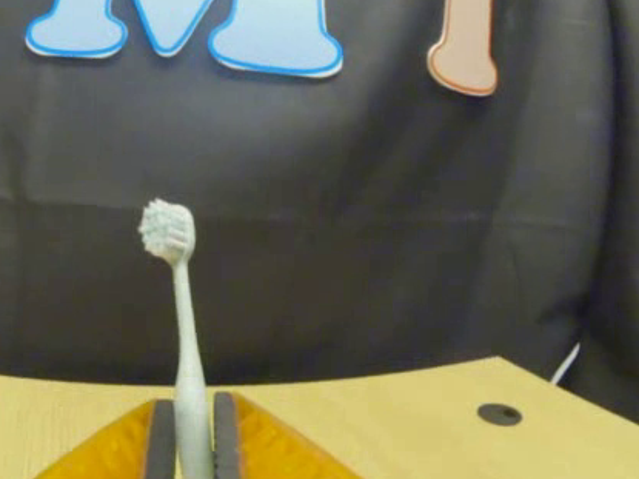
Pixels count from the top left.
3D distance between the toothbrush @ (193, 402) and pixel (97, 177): 498 mm
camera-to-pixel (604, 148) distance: 822 mm
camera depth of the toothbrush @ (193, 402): 123 mm
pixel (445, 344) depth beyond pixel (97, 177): 219 mm
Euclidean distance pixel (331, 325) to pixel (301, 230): 160 mm
